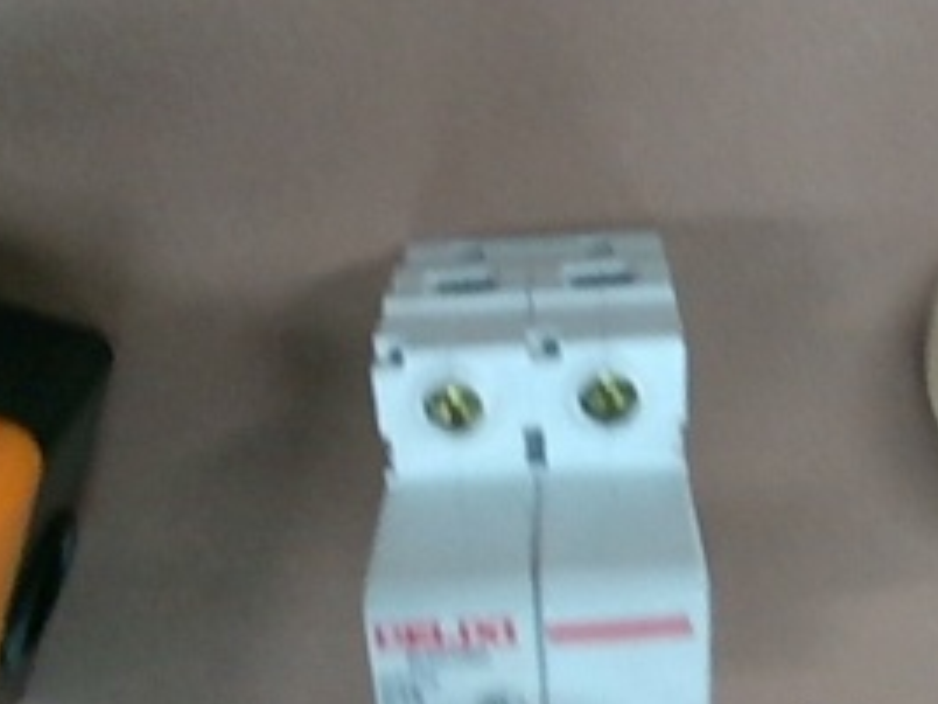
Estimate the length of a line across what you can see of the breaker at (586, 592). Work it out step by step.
Real size ≈ 3.6 cm
Opposite edges: (365, 596), (708, 591)
Size in pixels = sqrt((708 - 365)^2 + (596 - 591)^2) = 343 px
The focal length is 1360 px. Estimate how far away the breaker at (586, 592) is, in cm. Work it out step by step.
Distance from the camera = focal length * real size / size in pixels = 1360 * 3.6 / 343 = 14.3 cm
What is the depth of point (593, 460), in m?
0.156
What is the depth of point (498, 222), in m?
0.193
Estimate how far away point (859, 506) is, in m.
0.211
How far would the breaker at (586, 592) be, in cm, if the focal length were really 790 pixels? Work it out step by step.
Distance from the camera = focal length * real size / size in pixels = 790 * 3.6 / 343 = 8.3 cm
